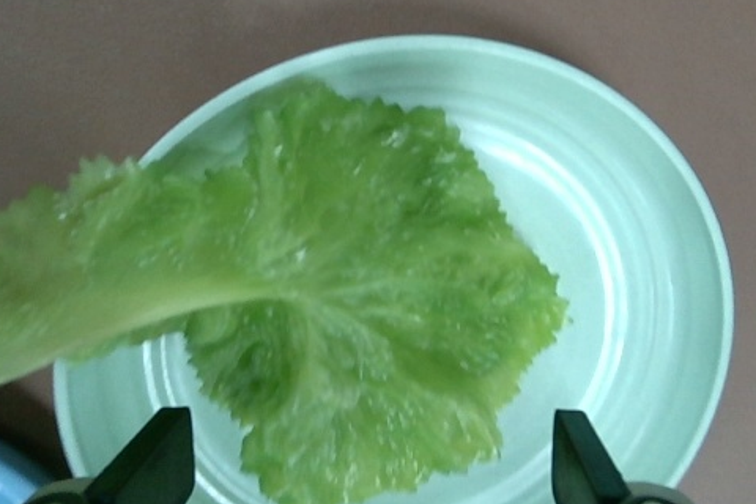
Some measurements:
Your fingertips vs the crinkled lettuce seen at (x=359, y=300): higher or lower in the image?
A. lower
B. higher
A. lower
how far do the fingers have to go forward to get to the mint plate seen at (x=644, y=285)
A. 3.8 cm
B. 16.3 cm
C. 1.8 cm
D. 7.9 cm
A. 3.8 cm
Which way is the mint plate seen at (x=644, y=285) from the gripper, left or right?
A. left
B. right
B. right
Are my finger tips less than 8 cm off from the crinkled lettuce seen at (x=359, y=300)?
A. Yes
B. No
A. Yes
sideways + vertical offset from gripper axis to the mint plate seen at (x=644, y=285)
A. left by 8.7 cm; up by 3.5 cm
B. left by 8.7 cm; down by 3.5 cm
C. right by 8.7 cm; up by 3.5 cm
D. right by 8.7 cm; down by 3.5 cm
C. right by 8.7 cm; up by 3.5 cm
